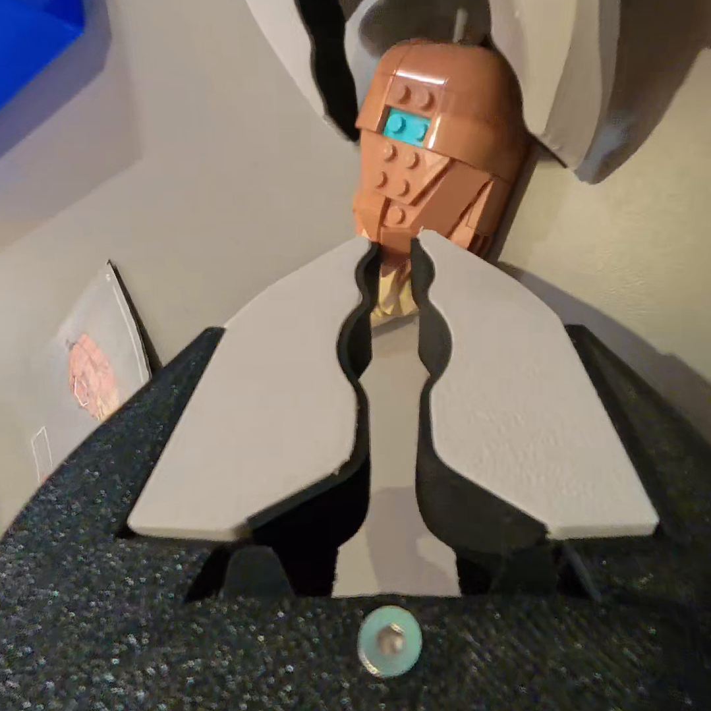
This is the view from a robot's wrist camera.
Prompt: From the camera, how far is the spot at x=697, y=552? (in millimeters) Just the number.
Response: 62

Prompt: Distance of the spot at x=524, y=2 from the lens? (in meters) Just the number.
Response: 0.098

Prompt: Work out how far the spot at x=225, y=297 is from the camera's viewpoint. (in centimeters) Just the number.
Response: 23.3

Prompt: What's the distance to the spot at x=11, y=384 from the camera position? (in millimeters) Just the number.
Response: 345

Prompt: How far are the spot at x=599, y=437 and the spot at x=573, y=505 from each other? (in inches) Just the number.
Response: 0.5

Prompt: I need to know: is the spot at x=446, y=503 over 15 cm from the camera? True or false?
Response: false

